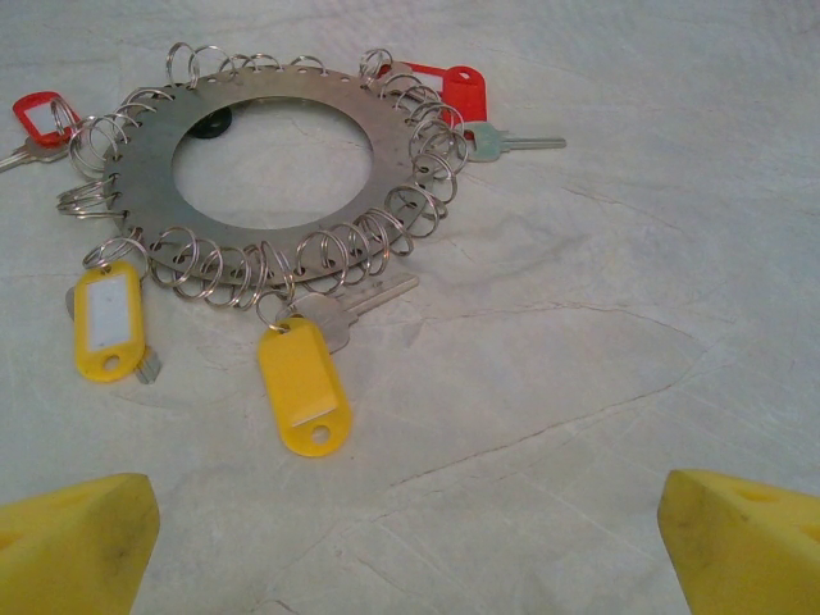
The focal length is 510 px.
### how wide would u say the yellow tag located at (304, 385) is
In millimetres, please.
21

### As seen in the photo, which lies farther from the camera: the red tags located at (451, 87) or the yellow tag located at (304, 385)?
red tags

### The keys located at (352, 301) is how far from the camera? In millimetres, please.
181

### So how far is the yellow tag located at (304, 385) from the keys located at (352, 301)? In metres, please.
0.041

